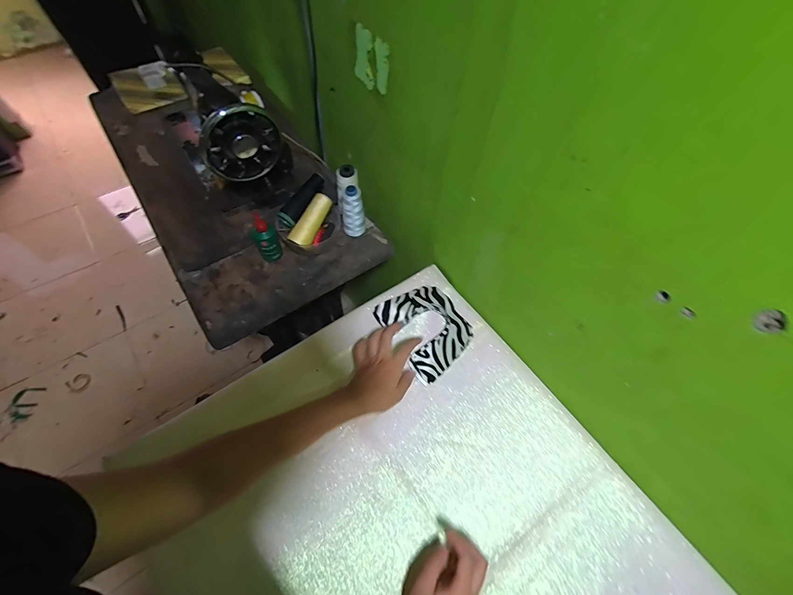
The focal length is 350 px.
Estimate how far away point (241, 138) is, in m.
0.60
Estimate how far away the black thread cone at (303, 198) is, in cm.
68.2
